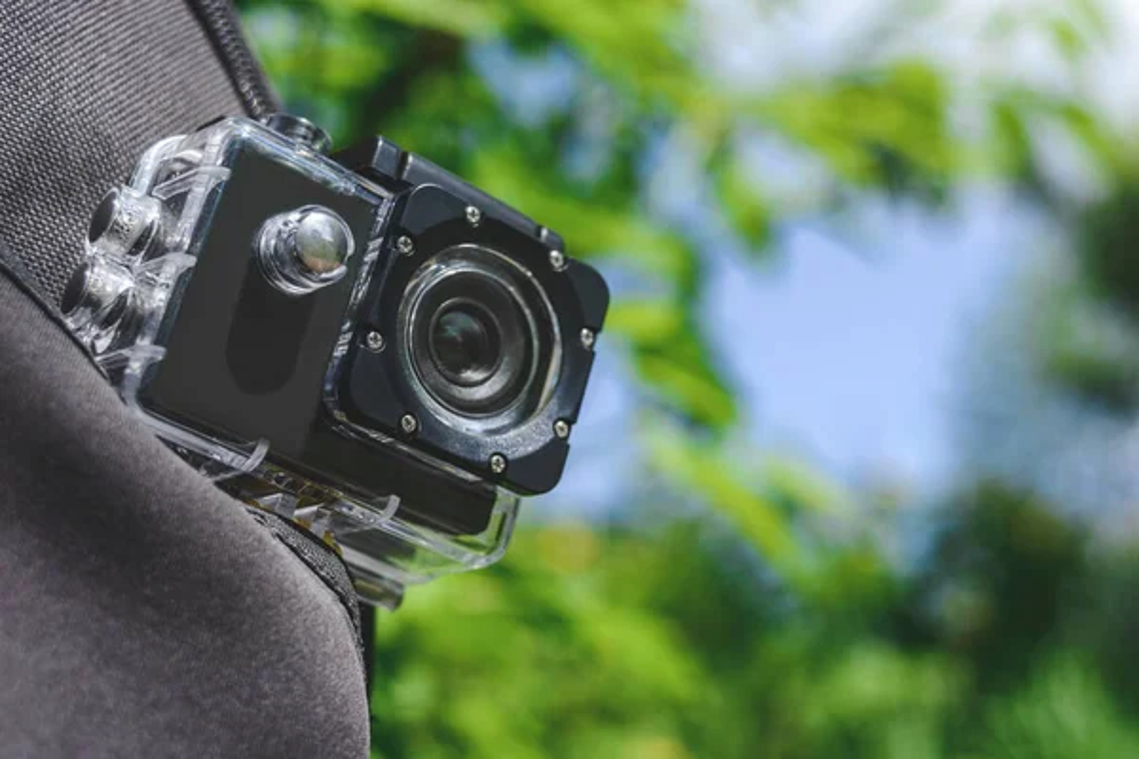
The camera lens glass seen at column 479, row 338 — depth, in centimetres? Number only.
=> 36.4
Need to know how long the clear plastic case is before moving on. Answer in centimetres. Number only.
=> 7.5
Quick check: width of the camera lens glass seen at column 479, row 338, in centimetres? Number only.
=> 3.1
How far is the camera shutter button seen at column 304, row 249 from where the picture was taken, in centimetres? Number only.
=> 32.9
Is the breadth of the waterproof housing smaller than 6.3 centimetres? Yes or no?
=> no
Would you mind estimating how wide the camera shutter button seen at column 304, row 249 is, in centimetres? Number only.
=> 1.4
